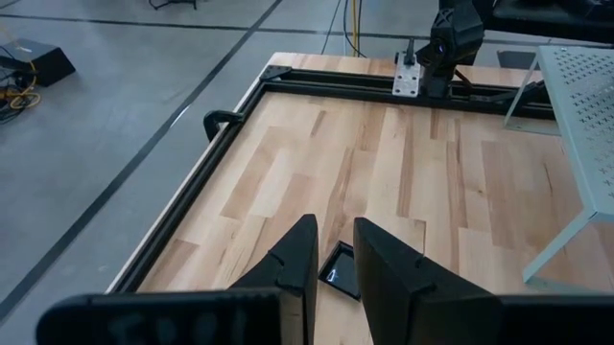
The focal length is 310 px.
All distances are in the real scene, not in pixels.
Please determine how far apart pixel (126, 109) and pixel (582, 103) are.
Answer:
2.58m
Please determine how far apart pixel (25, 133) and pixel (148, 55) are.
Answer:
1.18m
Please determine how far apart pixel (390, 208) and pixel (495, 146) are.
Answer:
0.24m
